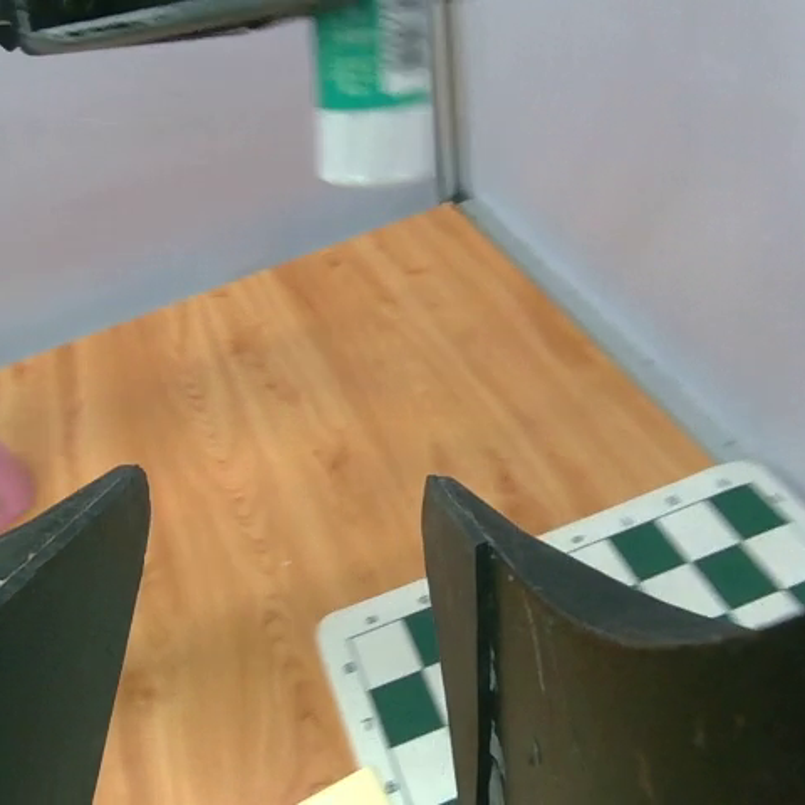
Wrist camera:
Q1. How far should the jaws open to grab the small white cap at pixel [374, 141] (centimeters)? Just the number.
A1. 1.2

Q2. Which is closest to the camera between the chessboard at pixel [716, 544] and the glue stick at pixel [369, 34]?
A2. glue stick

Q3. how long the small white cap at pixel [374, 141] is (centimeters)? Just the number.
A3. 1.9

